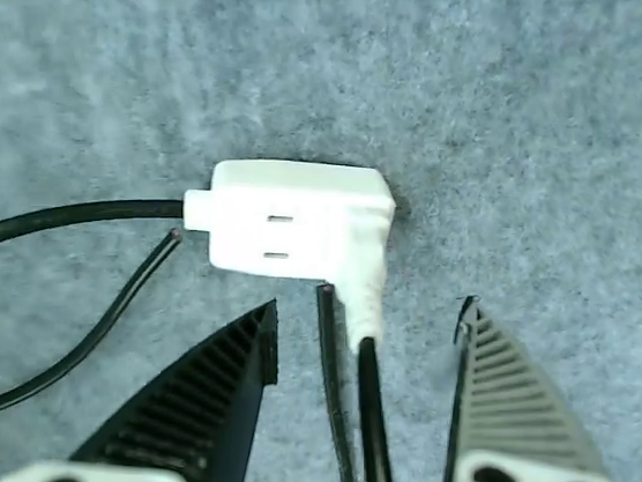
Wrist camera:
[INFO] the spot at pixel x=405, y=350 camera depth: 19 cm
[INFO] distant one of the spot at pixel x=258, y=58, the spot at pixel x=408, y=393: the spot at pixel x=408, y=393
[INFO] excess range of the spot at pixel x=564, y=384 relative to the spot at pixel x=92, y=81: 6 cm
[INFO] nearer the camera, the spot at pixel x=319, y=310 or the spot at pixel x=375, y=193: the spot at pixel x=375, y=193
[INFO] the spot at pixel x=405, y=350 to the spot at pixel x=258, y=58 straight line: 11 cm
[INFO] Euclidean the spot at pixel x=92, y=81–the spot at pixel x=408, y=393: 15 cm
